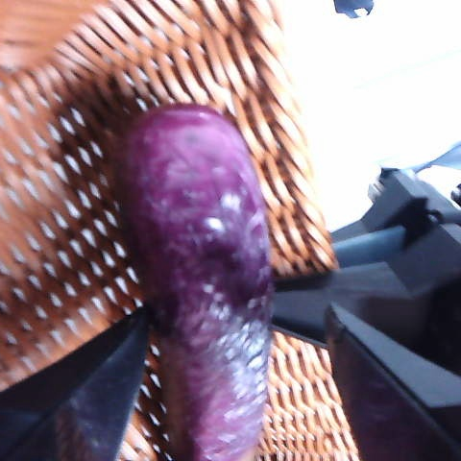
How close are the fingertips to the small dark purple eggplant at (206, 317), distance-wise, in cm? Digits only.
3.0
